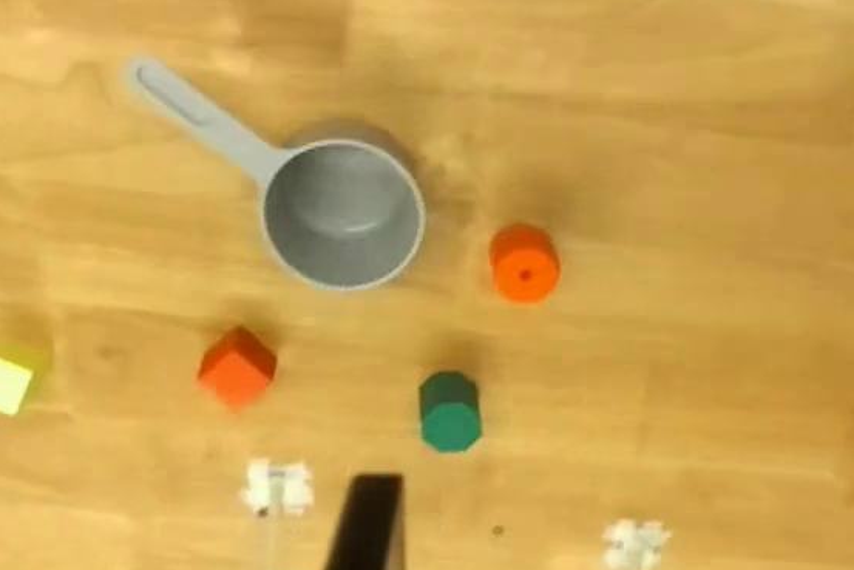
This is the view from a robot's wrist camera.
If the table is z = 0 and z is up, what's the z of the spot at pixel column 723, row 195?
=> 0 cm.
